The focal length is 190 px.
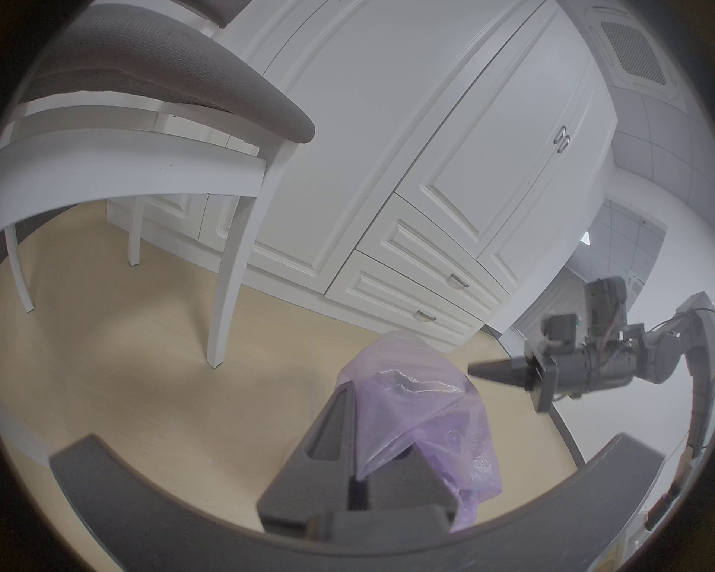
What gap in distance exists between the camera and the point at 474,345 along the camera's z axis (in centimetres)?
136.4

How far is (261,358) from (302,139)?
432mm

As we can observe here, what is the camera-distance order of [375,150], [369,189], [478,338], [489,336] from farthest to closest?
[489,336] → [478,338] → [369,189] → [375,150]

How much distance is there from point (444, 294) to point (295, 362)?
55.9cm

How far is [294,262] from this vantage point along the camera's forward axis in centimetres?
52.4

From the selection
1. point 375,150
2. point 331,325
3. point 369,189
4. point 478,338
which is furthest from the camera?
point 478,338

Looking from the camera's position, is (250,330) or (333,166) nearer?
(333,166)

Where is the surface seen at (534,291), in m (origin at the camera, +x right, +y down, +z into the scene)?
(2.029, 0.045, 1.718)

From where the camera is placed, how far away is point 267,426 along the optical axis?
29.6 cm

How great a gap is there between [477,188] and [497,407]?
3.583 feet

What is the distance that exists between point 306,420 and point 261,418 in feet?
0.312

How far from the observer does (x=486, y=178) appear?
0.452 meters

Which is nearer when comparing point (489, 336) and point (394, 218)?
point (394, 218)

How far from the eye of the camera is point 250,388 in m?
0.335

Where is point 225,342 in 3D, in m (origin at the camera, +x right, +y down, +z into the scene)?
(-0.238, 0.100, 0.301)

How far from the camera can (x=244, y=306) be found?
19.16 inches

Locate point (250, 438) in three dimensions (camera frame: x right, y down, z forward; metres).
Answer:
(-0.188, 0.268, 0.261)

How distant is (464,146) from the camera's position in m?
0.397

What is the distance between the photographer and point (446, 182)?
451 millimetres

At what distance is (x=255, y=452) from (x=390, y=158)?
0.661 metres

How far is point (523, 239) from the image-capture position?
599mm

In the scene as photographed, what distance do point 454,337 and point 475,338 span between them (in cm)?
91.5

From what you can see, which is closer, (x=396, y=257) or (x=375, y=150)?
(x=375, y=150)
